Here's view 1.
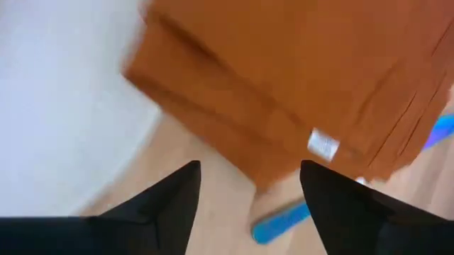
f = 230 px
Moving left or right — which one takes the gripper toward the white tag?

Right.

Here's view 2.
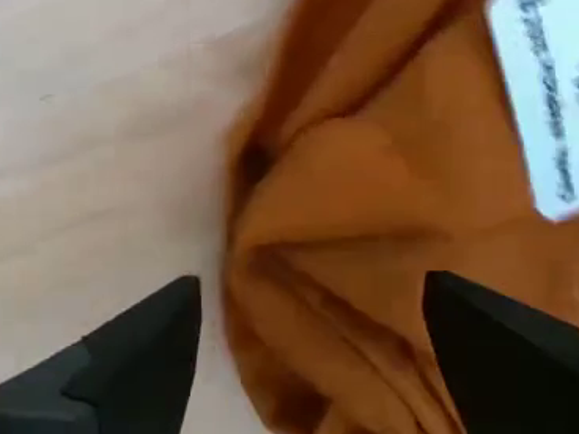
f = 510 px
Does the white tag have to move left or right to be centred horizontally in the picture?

Left.

